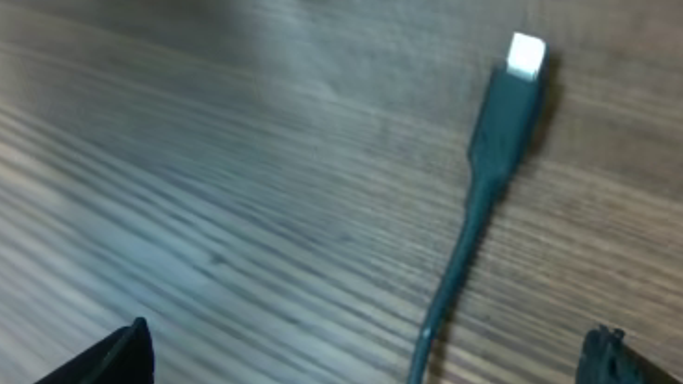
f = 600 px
In image space, the end effector points at the metal-tipped plug seen at (524, 54) after moving up.
For the fingertips to be even with the metal-tipped plug seen at (524, 54), the arm must advance 5.6 centimetres.
Measured sideways from the fingers, the position of the metal-tipped plug seen at (524, 54) is 3.4 centimetres right.
